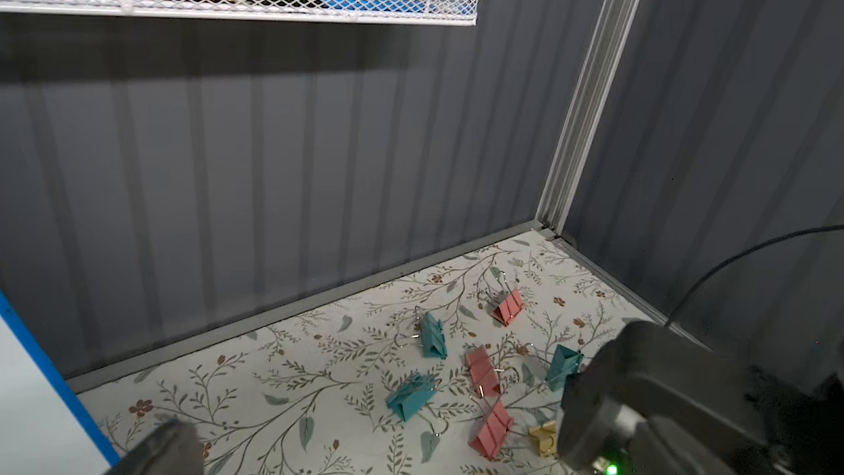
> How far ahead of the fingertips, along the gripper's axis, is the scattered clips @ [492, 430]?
The scattered clips @ [492, 430]: 23.5 cm.
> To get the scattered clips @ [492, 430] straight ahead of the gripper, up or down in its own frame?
It's down in the gripper's frame.
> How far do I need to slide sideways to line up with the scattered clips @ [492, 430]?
Just about 8.2 cm to the right.
